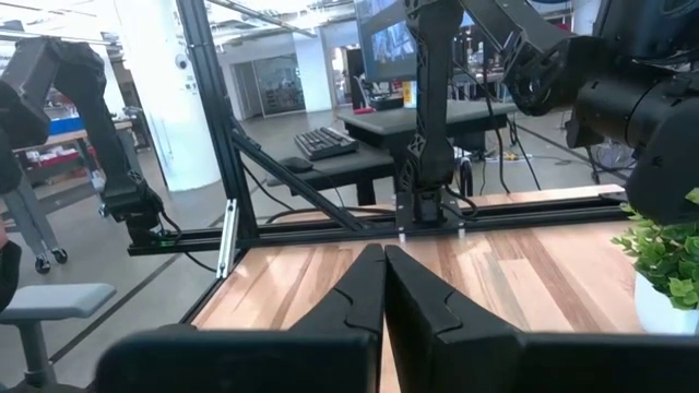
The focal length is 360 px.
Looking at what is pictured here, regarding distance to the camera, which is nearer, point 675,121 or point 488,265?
point 675,121

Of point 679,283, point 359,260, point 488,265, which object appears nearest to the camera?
point 359,260

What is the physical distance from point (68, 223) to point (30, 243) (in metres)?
1.399

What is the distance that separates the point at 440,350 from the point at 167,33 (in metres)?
4.149

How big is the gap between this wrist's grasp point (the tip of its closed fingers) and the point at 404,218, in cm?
58.3

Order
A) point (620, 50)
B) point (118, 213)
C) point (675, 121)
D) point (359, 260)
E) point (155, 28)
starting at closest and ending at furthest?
point (359, 260) → point (675, 121) → point (620, 50) → point (118, 213) → point (155, 28)

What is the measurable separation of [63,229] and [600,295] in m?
4.746

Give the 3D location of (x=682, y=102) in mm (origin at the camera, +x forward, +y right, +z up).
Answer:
(213, 201, 58)

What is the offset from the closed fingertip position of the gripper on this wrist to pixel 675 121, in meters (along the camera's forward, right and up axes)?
(0.103, 0.185, 0.064)

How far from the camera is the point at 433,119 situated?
56.0 centimetres

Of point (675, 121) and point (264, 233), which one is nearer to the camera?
point (675, 121)

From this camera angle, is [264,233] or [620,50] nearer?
[620,50]

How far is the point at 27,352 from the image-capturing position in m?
0.724

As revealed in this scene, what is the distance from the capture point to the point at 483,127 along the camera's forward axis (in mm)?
1044

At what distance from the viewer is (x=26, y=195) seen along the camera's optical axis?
2682mm

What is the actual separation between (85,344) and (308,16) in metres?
4.049

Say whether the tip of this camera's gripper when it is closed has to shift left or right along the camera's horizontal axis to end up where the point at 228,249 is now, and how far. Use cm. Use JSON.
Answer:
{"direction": "left", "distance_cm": 23.0}

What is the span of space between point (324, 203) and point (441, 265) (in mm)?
242

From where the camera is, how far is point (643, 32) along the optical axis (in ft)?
0.763

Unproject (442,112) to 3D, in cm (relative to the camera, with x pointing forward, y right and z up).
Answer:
(55.9, 14.7, 13.4)

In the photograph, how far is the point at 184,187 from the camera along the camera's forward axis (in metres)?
3.858

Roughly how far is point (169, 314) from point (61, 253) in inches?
63.43

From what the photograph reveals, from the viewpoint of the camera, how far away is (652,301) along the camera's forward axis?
0.349 meters

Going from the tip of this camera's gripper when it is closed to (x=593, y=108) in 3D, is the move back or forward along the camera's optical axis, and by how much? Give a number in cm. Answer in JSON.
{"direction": "forward", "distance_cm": 16.0}

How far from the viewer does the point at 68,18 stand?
4.217m

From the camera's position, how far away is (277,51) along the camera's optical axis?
448.3 cm

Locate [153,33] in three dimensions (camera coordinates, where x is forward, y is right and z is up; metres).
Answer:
(3.408, -1.896, 1.595)
